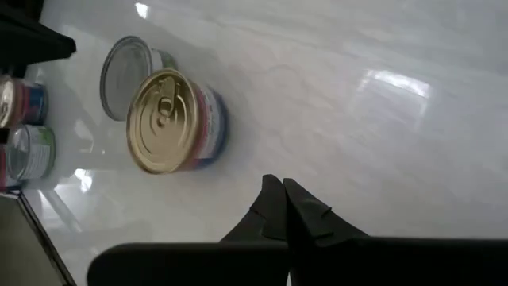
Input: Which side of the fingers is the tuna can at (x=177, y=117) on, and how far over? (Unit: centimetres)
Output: 7.4 cm to the left
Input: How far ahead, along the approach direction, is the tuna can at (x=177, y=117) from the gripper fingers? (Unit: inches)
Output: Around 4.0 in
